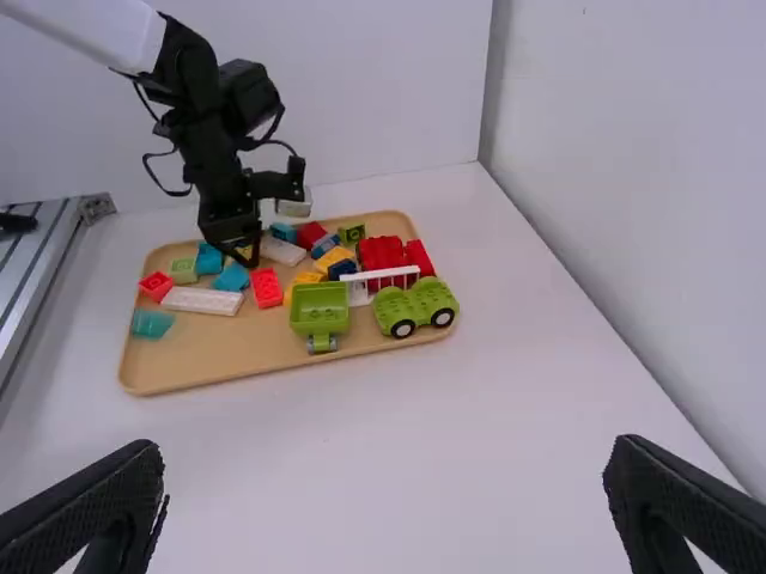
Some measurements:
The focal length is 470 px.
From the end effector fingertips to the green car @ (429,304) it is 44.7 centimeters.
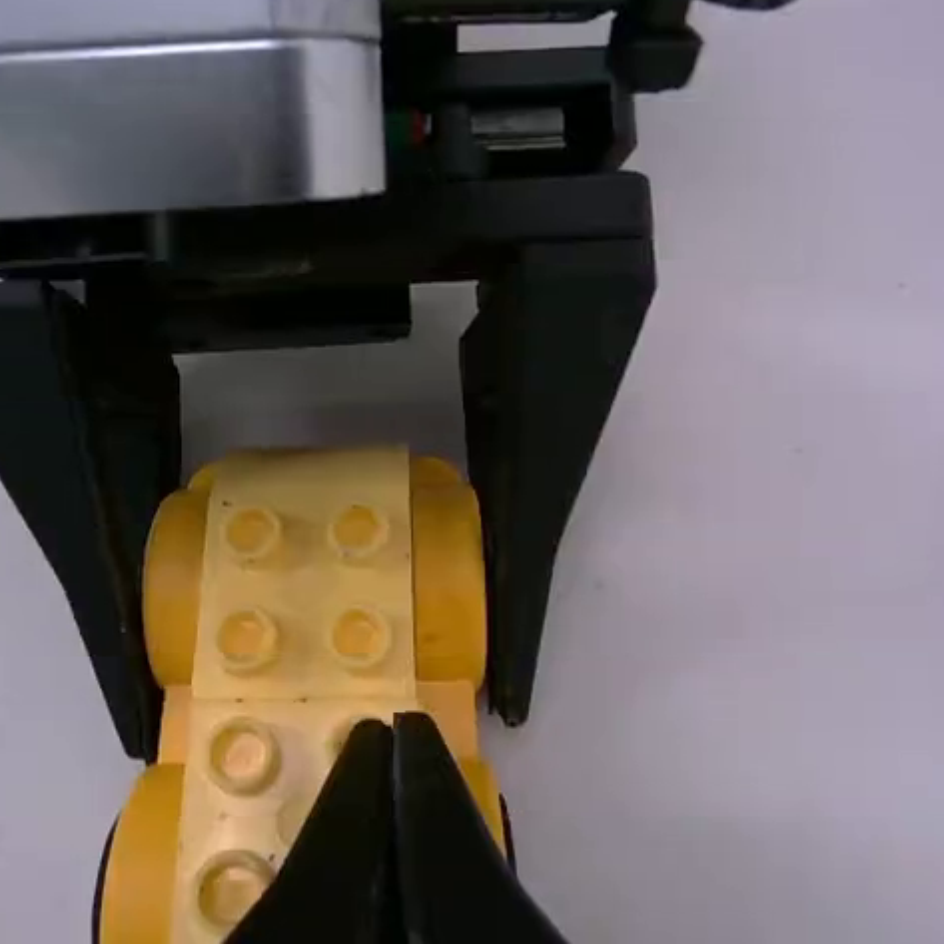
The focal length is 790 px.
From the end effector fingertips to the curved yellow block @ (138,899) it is 4.0 centimeters.
